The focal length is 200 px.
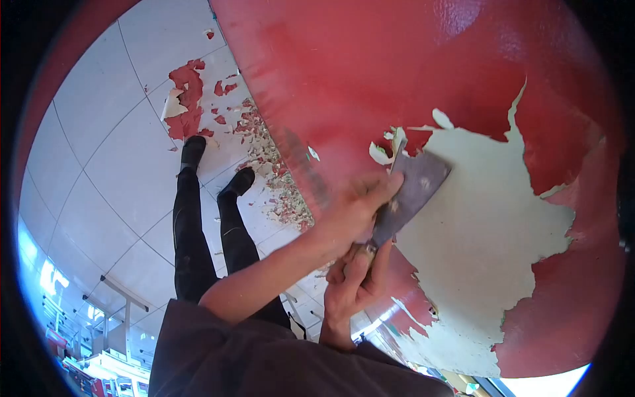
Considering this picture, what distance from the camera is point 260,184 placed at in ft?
3.868

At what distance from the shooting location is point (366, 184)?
22.9 cm

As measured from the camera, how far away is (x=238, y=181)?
41.80 inches

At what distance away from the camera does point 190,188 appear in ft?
2.602

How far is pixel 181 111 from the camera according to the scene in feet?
2.348

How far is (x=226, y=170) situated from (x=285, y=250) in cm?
96.7

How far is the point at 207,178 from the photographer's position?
97.5cm

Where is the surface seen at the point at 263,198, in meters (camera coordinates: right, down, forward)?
(-0.380, -0.005, 1.231)

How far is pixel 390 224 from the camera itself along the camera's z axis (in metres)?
0.209

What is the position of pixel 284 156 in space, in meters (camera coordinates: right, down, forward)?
(-0.221, -0.239, 1.104)

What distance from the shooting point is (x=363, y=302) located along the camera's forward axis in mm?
224

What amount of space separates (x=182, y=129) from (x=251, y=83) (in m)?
0.405

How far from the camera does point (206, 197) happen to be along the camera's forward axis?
1025 mm

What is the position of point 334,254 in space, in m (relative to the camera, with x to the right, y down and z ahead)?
(0.012, 0.063, 0.225)
